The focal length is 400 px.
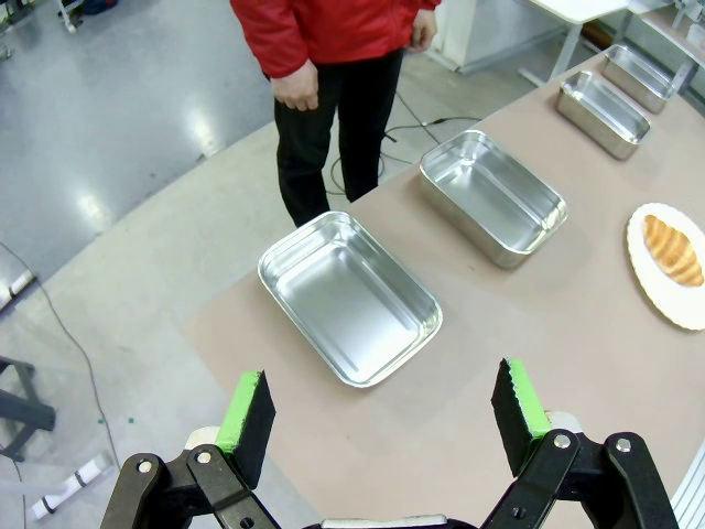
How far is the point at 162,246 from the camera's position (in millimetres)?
1536

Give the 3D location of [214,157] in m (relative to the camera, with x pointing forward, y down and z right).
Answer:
(1.751, -0.532, -0.649)

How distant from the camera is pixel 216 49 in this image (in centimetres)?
218.5

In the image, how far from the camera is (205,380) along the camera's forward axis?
1.283 m

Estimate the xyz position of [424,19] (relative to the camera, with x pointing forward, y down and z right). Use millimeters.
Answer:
(761, -560, 160)

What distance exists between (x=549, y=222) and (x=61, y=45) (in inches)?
155.51

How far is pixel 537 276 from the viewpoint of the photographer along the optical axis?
0.481 m

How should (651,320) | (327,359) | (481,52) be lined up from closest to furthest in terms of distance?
(327,359), (651,320), (481,52)

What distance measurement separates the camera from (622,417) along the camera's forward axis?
1.287 feet

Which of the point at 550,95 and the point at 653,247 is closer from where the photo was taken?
the point at 653,247

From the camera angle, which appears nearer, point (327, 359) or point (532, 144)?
point (327, 359)

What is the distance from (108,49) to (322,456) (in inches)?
127.33

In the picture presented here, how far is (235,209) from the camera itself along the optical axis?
1.611 metres

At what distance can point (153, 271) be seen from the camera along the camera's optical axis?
1483 millimetres

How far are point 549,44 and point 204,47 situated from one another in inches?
92.96

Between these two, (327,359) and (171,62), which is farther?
(171,62)

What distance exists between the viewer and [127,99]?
1981 millimetres

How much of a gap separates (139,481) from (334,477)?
1.105 feet

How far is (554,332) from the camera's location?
0.446 m

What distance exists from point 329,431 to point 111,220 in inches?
65.27

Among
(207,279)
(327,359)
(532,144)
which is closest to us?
(327,359)

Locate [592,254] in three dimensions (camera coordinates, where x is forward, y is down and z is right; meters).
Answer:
(0.498, -0.023, 0.340)

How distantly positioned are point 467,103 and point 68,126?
2344 millimetres
